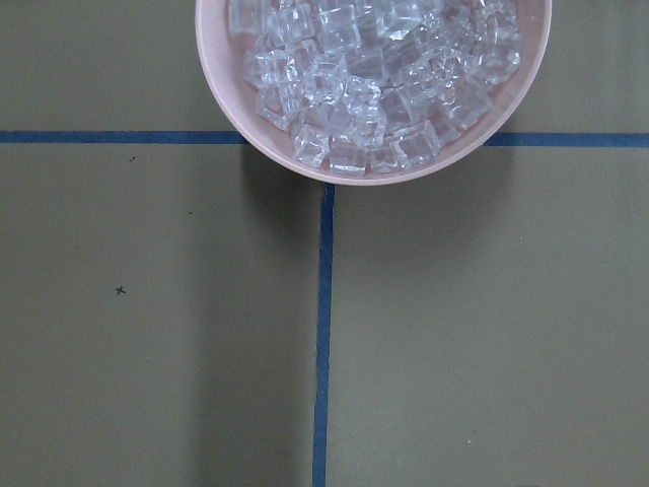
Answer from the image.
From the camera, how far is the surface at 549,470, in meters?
Roughly 0.349 m.
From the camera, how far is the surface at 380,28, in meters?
Roughly 0.297 m.
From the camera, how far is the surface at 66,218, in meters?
Roughly 0.386 m.
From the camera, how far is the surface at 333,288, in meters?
Roughly 0.365 m.
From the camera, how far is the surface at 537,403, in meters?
Roughly 0.350 m.
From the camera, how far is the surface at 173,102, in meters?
Roughly 0.379 m.
